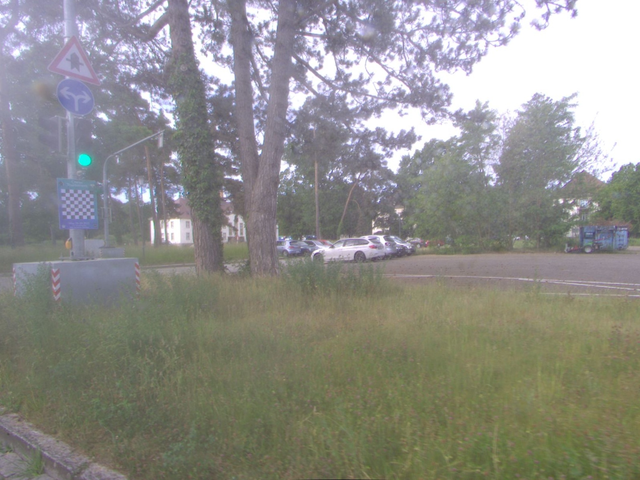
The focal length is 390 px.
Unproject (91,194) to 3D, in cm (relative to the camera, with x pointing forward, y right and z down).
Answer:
(741, -416, -80)

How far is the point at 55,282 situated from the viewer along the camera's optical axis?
251 inches

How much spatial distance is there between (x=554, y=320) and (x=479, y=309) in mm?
1030

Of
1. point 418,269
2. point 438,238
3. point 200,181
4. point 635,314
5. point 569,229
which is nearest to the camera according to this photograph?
point 635,314

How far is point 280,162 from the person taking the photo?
34.2 ft

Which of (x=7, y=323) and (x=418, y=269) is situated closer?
(x=7, y=323)

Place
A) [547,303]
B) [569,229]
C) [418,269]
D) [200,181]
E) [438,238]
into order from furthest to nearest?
[438,238] → [569,229] → [418,269] → [200,181] → [547,303]

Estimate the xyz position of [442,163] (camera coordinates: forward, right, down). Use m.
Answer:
(25.70, 8.13, -4.85)

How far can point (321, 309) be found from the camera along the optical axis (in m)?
6.32

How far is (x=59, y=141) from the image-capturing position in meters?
7.00

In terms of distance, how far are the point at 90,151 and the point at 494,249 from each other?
1034 inches

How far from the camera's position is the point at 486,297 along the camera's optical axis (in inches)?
239

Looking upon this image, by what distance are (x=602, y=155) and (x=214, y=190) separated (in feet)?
81.1

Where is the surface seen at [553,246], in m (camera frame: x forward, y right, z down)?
(25.59, 15.65, 0.42)

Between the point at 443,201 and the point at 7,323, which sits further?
the point at 443,201

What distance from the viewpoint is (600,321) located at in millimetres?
4826

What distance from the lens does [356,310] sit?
19.5ft

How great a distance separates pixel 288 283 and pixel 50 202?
2721 cm

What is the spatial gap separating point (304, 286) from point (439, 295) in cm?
248

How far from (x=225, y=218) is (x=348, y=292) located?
443 cm

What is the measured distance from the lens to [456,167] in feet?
91.4

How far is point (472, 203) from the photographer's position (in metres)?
28.2

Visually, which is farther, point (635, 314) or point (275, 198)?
point (275, 198)
